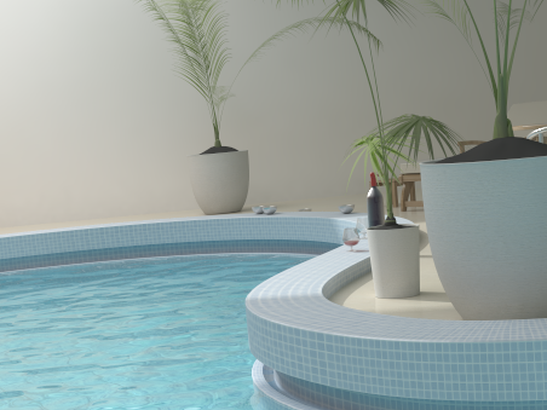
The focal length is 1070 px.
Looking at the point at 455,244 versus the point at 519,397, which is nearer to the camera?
the point at 519,397

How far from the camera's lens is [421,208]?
388 inches

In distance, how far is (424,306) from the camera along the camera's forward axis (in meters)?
4.75

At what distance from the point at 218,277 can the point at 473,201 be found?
14.6 ft

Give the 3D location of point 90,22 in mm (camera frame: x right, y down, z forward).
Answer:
(-2094, -2081, 12267)

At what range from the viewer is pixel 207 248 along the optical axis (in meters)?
10.0

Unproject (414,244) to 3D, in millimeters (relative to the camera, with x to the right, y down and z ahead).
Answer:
(651, 187, 5029)

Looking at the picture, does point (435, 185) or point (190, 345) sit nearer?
point (435, 185)

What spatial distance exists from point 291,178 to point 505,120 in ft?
27.3

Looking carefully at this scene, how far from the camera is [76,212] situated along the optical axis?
12392mm

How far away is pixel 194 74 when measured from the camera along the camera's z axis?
12385 mm

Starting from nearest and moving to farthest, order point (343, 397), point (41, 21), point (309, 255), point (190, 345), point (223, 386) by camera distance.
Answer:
1. point (343, 397)
2. point (223, 386)
3. point (190, 345)
4. point (309, 255)
5. point (41, 21)

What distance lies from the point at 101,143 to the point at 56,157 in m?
0.55

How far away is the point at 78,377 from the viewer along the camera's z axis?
199 inches

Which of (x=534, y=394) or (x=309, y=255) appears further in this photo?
(x=309, y=255)

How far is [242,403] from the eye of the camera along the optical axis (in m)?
4.33

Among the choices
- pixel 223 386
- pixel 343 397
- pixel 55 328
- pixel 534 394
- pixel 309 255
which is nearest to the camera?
pixel 534 394

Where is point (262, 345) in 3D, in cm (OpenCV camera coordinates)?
(-5, 58, 441)

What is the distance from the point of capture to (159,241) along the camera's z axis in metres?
10.0

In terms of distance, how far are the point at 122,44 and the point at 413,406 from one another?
30.0 ft

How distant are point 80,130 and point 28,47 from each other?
3.61 ft

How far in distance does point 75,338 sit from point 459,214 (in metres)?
2.88

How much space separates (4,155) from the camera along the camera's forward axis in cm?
1230
